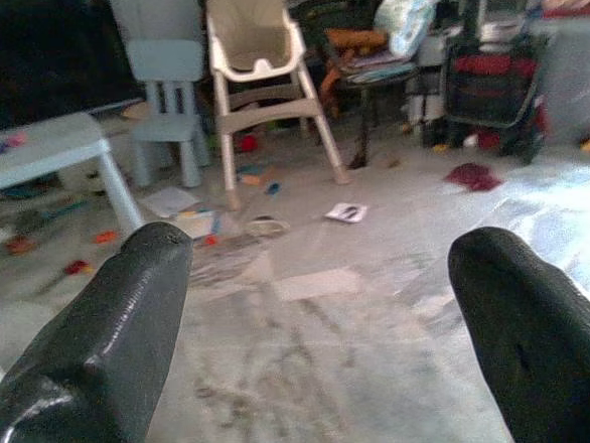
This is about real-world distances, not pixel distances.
Query: I want to know how far the point at (x=273, y=410) is from the point at (x=127, y=338). A rough figure will do.
Result: The point at (x=127, y=338) lies at a distance from the point at (x=273, y=410) of about 40 inches.
Query: camera to the point at (x=466, y=306) distance pls
A rough figure will do.
Result: The point at (x=466, y=306) has a depth from the camera of 4 inches.
Query: Report the depth value at the point at (x=489, y=303). A rough figure will do.
Result: The distance between the lens and the point at (x=489, y=303) is 3 inches.
Query: What is the true 3D distance from the point at (x=351, y=316) to the point at (x=94, y=323)? A rough figure will do.
Result: The estimated distance from the point at (x=94, y=323) to the point at (x=351, y=316) is 47 inches.
Query: What's the camera's distance to the point at (x=273, y=410)? A rough figure will do.
Result: The distance from the camera to the point at (x=273, y=410) is 39 inches.
Query: Estimate the extra distance from the camera to the point at (x=351, y=316) compared with the point at (x=85, y=322). A rough figure will do.
Result: The depth offset of the point at (x=351, y=316) relative to the point at (x=85, y=322) is 45 inches.
Query: Estimate, in the real 3D scene, the distance from the point at (x=489, y=303) to the point at (x=85, y=322). A rough figure will do.
Result: In the real scene, the point at (x=489, y=303) and the point at (x=85, y=322) are separated by 3 inches, point to point.
